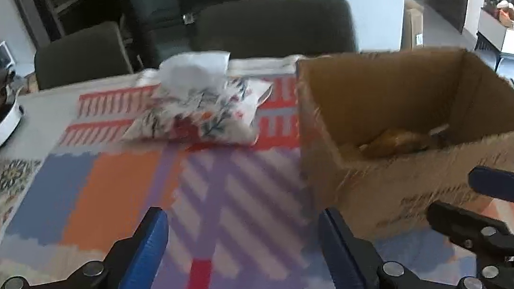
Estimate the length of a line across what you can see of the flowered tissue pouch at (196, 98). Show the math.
Actual size ≈ 13.5 cm
Edge pixels: (195, 140), (199, 52)
Size in the image = sqrt((199 - 195)^2 + (140 - 52)^2) = 88 px
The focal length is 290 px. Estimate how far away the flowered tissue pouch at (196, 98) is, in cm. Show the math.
Distance from the camera = focal length * actual size / size in the image = 290 * 13.5 / 88 = 44.5 cm
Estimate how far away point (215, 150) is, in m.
0.431
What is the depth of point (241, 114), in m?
0.412
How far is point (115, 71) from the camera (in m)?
0.776
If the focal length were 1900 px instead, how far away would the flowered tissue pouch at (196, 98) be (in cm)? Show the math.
Distance from the camera = focal length * actual size / size in the image = 1900 * 13.5 / 88 = 291.5 cm
